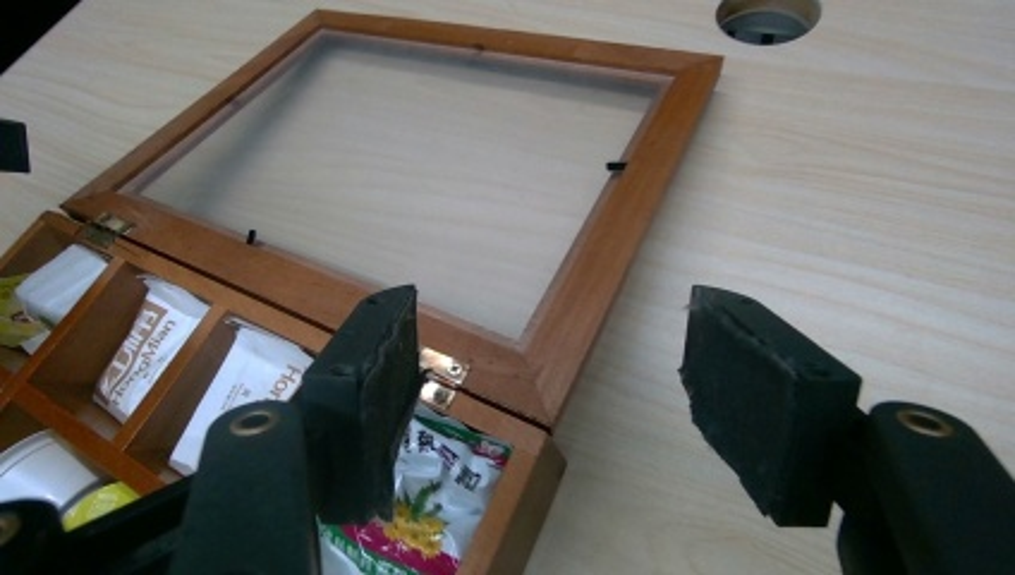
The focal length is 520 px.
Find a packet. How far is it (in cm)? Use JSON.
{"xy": [171, 315], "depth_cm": 21.4}
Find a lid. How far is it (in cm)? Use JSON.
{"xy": [439, 156], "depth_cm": 27.2}
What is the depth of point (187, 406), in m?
0.183
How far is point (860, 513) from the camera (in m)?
0.063
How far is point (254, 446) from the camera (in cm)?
5.8
